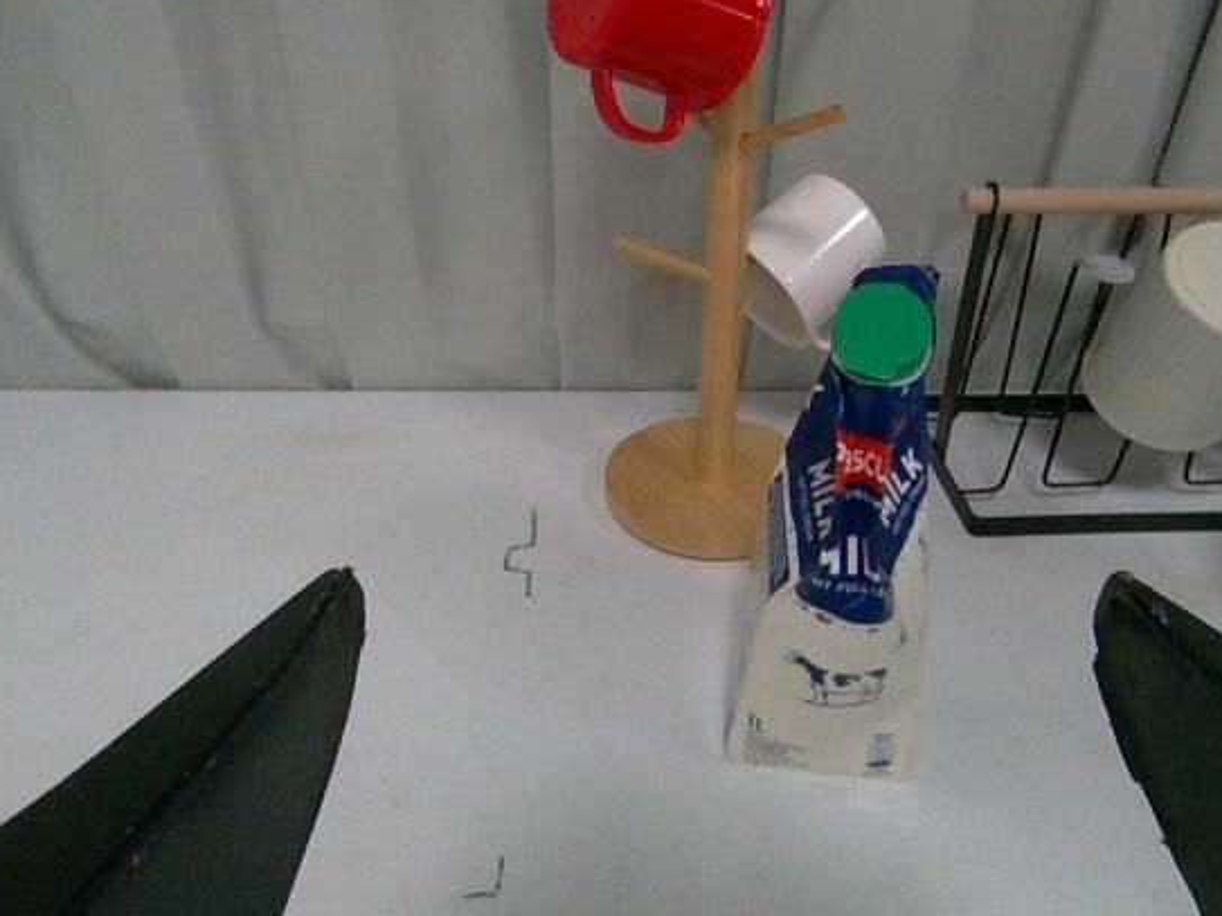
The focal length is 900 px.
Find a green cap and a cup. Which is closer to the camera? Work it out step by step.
Green cap: at (883, 336), depth ≈ 27.5 cm
Cup: at (818, 235), depth ≈ 45.6 cm
Depths: 27.5 < 45.6
Closer to the camera: green cap
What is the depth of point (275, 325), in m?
0.585
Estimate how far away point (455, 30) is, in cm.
47.2
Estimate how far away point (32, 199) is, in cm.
53.0
